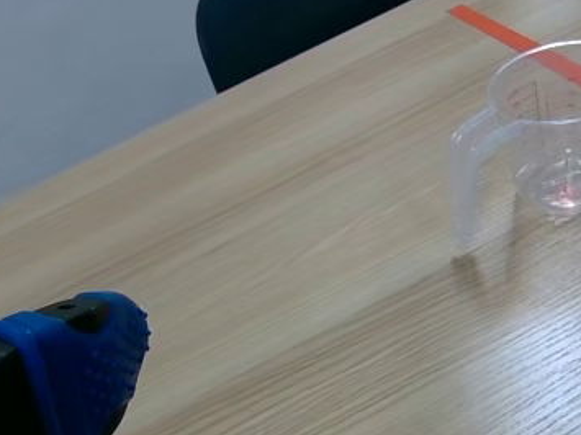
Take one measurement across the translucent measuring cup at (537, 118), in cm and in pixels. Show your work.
Physical span ≈ 11.1 cm
Edge pixels: (517, 57), (570, 215)
Span in pixels = √((570 - 517)² + (215 - 57)²) = 167 px
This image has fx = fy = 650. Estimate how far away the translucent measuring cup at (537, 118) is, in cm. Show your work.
Depth = focal length · physical span / span in pixels = 650 · 11.1 / 167 = 43.2 cm
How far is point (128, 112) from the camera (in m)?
1.007
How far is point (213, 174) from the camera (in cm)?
59.5
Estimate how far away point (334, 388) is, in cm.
38.7
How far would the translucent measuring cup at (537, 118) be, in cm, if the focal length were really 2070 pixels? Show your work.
Depth = focal length · physical span / span in pixels = 2070 · 11.1 / 167 = 137.6 cm
